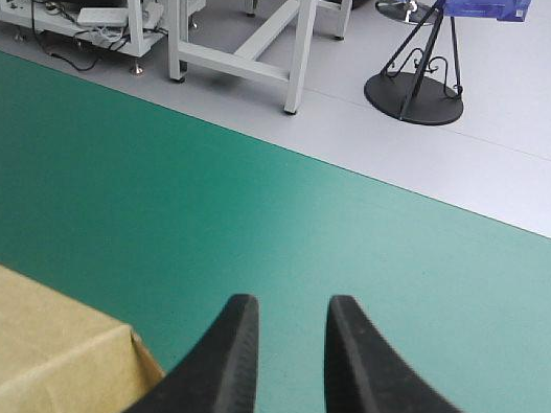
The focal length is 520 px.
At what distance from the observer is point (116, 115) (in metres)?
0.754

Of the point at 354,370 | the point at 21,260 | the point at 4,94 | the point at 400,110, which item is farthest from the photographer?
the point at 400,110

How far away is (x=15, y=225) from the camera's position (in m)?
0.571

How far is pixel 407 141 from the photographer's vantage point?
1968 millimetres

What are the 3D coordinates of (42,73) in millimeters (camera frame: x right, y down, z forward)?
(-364, -208, 817)

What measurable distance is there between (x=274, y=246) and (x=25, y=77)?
0.501m

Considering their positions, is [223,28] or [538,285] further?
[223,28]

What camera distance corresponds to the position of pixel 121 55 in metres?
2.233

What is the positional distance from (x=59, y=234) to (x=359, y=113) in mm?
1681

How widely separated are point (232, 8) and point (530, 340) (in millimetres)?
2607

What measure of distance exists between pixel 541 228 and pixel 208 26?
5.866 feet

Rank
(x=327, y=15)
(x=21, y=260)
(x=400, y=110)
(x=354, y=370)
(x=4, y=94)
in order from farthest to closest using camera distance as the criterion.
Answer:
(x=327, y=15) → (x=400, y=110) → (x=4, y=94) → (x=21, y=260) → (x=354, y=370)

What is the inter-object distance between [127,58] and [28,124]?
5.341 ft

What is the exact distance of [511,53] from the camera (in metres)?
2.727

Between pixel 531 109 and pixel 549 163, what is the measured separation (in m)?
0.431

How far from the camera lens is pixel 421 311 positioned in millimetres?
541

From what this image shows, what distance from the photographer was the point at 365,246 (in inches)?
23.79

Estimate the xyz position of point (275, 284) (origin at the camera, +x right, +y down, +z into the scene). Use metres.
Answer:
(0.000, 0.083, 0.547)

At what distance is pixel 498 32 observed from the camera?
292.7 cm

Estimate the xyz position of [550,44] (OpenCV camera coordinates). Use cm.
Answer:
(155.2, -91.6, 289.1)

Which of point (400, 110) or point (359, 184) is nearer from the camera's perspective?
point (359, 184)

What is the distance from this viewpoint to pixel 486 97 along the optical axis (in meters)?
2.311

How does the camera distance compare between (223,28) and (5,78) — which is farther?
(223,28)
